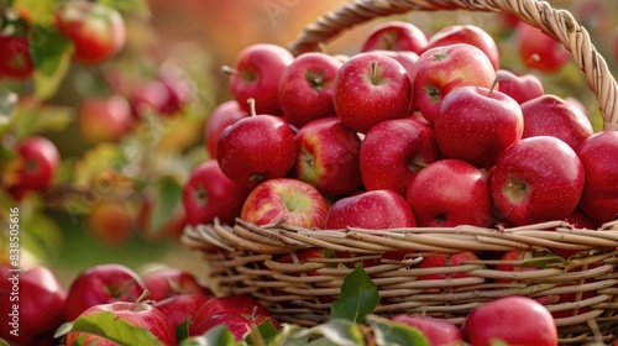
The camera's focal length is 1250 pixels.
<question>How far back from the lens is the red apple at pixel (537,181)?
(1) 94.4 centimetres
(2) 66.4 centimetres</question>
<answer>(1) 94.4 centimetres</answer>
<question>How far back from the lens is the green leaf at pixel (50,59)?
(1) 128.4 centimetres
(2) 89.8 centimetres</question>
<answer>(1) 128.4 centimetres</answer>
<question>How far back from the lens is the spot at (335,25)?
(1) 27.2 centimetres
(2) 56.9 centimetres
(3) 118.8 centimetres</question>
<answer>(3) 118.8 centimetres</answer>
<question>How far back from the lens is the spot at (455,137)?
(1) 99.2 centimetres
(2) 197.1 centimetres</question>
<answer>(1) 99.2 centimetres</answer>
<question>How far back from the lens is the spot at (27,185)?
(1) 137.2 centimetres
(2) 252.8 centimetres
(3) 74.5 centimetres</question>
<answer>(1) 137.2 centimetres</answer>
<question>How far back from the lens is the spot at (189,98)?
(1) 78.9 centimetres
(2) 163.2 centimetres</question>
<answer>(2) 163.2 centimetres</answer>
